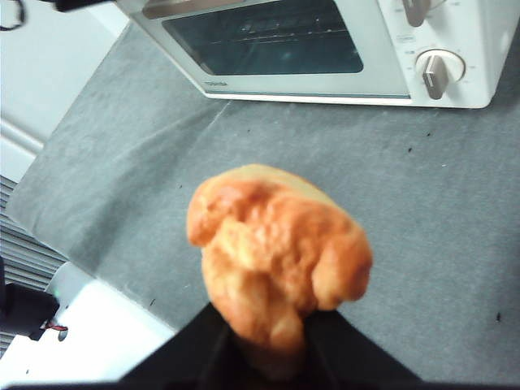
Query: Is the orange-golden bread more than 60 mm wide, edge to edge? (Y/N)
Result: N
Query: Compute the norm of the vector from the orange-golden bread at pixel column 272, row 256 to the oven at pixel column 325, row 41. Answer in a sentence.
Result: The oven lies at a distance from the orange-golden bread of about 301 mm.
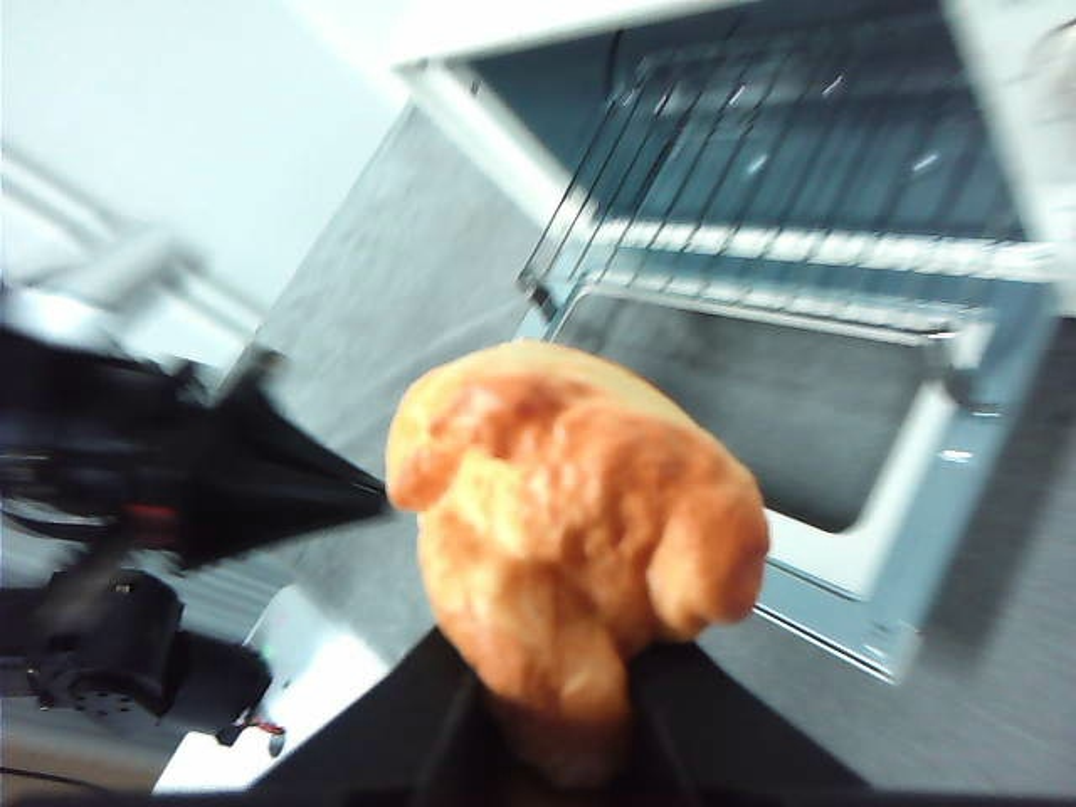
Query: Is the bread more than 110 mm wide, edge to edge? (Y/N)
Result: N
